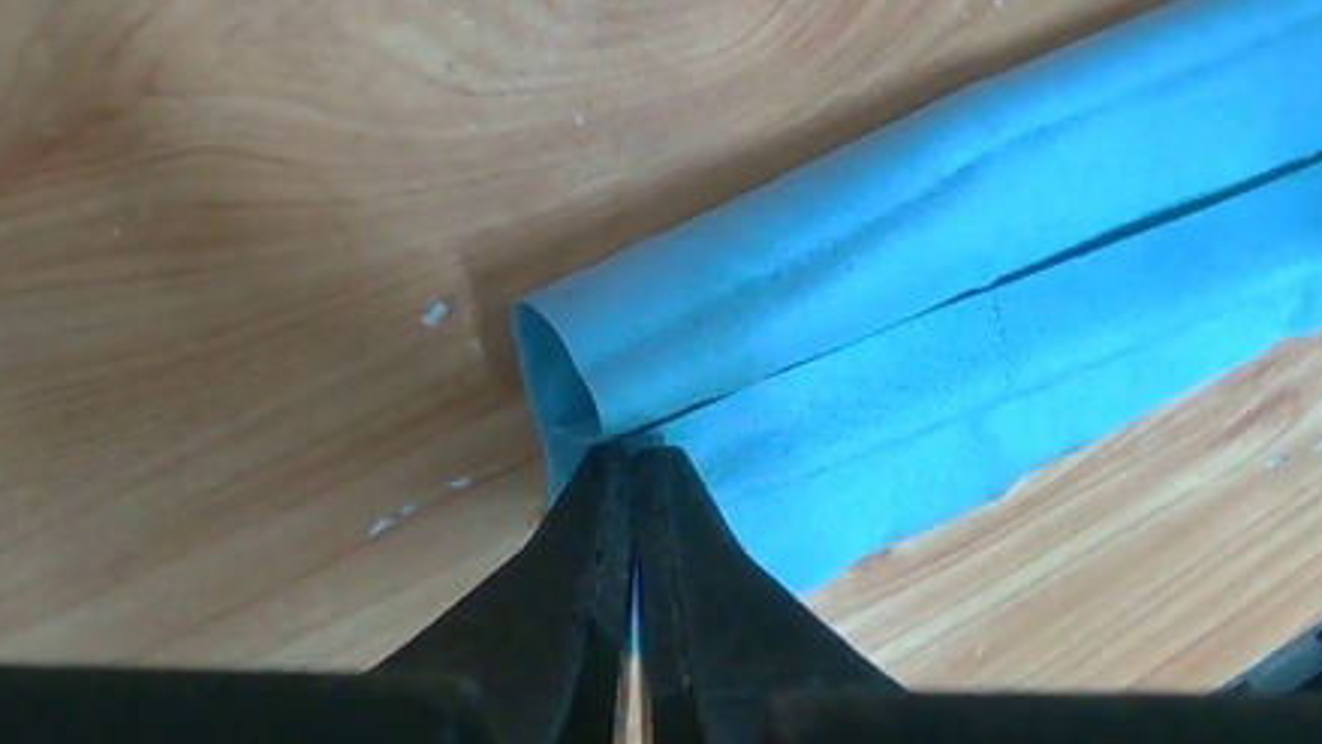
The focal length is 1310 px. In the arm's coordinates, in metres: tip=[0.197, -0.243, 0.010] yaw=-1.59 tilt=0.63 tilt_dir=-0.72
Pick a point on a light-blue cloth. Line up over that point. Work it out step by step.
Light-blue cloth: pixel (907, 320)
Where the gripper would land: (625, 450)
Error right in the picture: about 0.034 m
Error up in the picture: about 0.014 m
Picture right, in the arm's axes = (cos(yaw), sin(yaw)) = (cos(-1.59), sin(-1.59)) = (-0.019, -1.000)
Picture up, in the arm's axes = (-sin(yaw), cos(yaw)) = (1.000, -0.019)
Move = error right * picture right + error up * picture up = 0.034 * (-0.019, -1.000) + 0.014 * (1.000, -0.019) = (0.013, -0.034) m
New position = tip + move = (0.197, -0.243) + (0.013, -0.034) = (0.210, -0.277) m
Length of the move = sqrt(0.013^2 + (-0.034)^2) = 0.036 m
Already lined up (within 0.02 m)? 0.036 >= 0.02, so no
